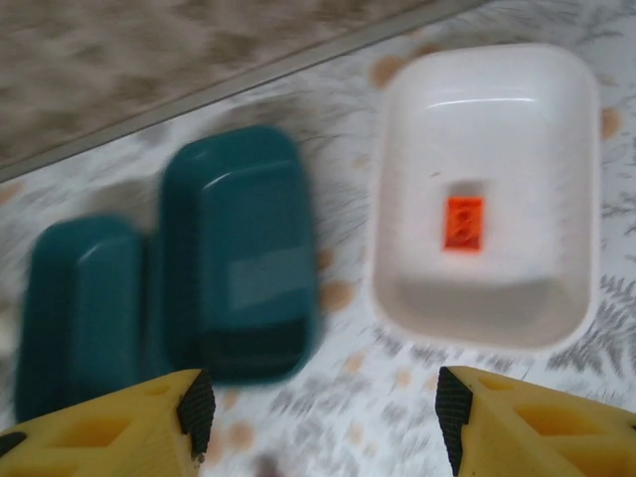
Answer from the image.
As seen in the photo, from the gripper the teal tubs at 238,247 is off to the left.
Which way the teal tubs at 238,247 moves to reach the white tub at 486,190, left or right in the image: right.
